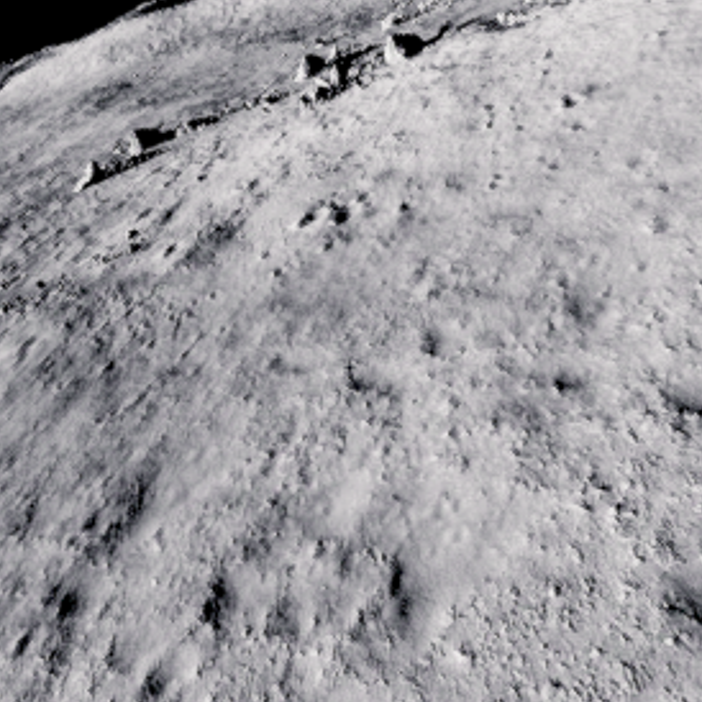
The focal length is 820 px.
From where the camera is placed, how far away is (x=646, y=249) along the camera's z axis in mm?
10409

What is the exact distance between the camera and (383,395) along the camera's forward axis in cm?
1043

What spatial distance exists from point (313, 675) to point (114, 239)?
64.7 feet

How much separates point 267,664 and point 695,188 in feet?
26.0

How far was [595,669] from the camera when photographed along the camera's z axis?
6392 millimetres

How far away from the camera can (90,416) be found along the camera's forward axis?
1355cm

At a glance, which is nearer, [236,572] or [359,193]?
[236,572]

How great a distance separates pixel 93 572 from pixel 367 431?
136 inches

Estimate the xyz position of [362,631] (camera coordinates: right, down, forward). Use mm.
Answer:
(65, 2232, 7591)

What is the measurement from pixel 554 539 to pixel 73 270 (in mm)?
19088

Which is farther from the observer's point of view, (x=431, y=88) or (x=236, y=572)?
(x=431, y=88)

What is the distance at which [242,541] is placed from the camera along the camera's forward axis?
365 inches

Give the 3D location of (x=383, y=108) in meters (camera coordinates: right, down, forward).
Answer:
(0.94, -7.28, 23.64)

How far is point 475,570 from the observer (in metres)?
7.58

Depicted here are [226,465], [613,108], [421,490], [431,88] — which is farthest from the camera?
[431,88]

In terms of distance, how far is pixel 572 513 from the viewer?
7.60 m

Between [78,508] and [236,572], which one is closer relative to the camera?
[236,572]

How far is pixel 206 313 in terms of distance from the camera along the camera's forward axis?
50.4 feet

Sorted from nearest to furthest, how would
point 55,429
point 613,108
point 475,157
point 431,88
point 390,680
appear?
point 390,680
point 55,429
point 613,108
point 475,157
point 431,88

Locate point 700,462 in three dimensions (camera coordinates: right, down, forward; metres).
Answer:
(2.91, 0.83, 7.43)

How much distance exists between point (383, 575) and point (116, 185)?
3197 cm

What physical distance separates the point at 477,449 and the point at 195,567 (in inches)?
125

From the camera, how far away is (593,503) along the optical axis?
24.9 feet
